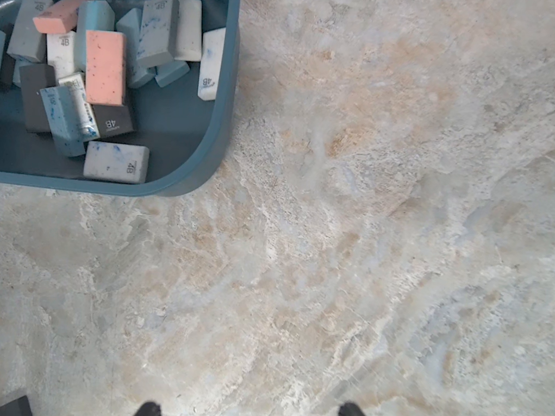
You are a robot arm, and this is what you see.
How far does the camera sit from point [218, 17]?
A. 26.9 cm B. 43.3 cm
A
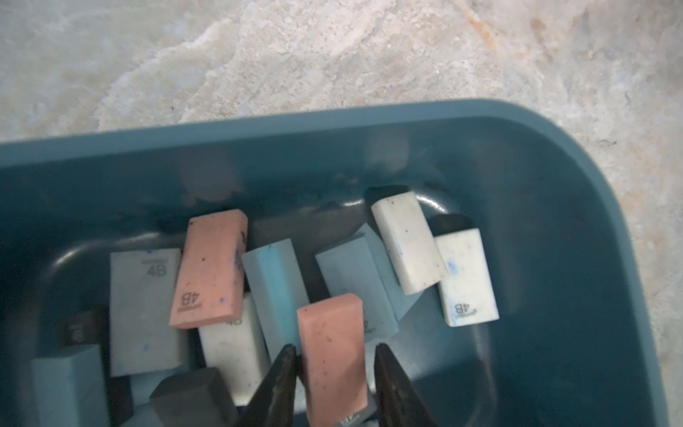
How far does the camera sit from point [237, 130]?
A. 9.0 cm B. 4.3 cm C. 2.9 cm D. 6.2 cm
D
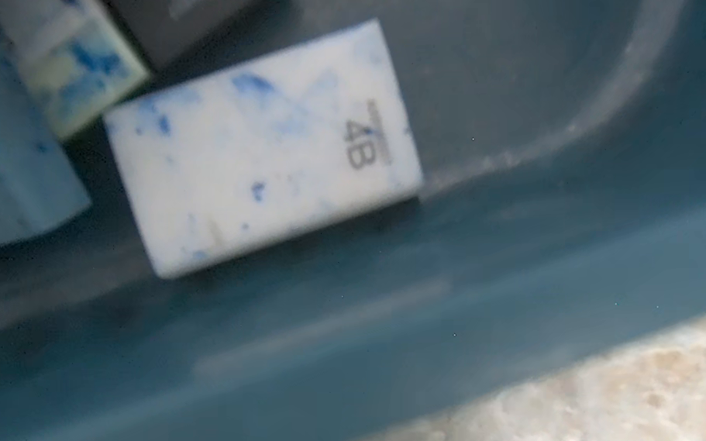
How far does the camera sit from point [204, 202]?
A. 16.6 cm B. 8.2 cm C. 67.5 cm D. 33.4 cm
B
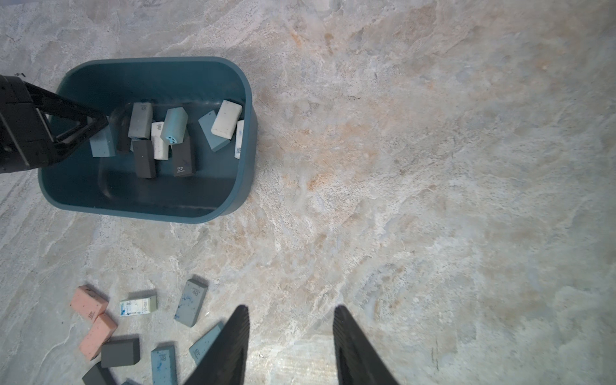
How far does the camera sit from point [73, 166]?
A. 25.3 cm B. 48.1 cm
A
